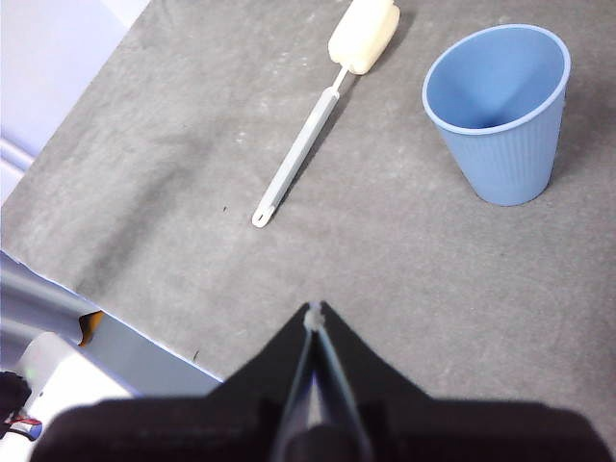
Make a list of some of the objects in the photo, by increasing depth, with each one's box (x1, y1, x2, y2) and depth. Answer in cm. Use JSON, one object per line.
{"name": "blue plastic cup", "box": [423, 24, 571, 206], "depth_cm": 31.4}
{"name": "white sponge bottle brush", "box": [252, 0, 399, 227], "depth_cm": 43.9}

